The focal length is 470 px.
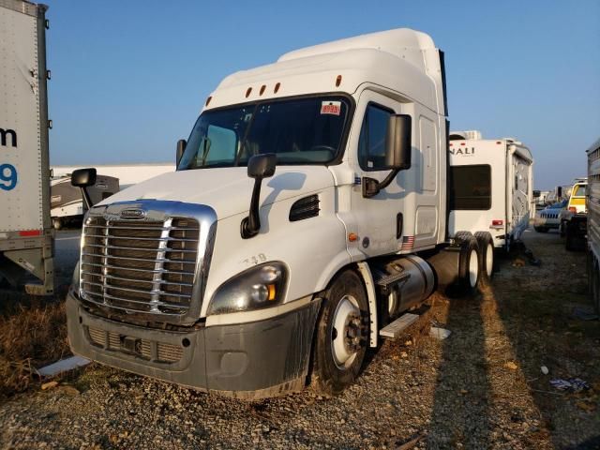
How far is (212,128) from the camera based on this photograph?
509cm

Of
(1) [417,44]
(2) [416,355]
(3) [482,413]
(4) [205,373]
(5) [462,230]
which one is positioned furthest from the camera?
(5) [462,230]

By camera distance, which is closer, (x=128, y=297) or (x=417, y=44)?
(x=128, y=297)

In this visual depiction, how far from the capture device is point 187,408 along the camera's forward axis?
3926 millimetres

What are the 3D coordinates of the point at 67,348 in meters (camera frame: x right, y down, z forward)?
(-2.51, 1.33, 5.10)

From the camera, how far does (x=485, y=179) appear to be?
1017cm

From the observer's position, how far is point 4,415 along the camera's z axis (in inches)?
147

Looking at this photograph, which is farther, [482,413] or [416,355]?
[416,355]

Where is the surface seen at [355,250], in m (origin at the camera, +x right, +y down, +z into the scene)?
(0.51, 0.24, 4.32)

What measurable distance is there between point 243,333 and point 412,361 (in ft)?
8.10

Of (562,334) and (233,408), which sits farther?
(562,334)

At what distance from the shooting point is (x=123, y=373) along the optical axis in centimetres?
457

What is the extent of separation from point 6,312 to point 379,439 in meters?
5.15

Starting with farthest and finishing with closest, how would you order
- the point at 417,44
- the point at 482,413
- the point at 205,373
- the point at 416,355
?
the point at 417,44
the point at 416,355
the point at 482,413
the point at 205,373

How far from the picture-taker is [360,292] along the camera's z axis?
438cm

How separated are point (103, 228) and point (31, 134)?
9.70 feet

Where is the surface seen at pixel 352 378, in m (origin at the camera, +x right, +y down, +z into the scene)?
(0.48, 1.39, 4.28)

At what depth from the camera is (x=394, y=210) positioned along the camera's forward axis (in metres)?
5.26

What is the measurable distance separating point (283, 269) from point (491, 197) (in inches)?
316

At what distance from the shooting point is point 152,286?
3.42m

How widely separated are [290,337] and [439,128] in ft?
14.2

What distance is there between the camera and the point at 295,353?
3.46 meters

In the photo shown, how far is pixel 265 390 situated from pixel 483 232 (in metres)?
7.55
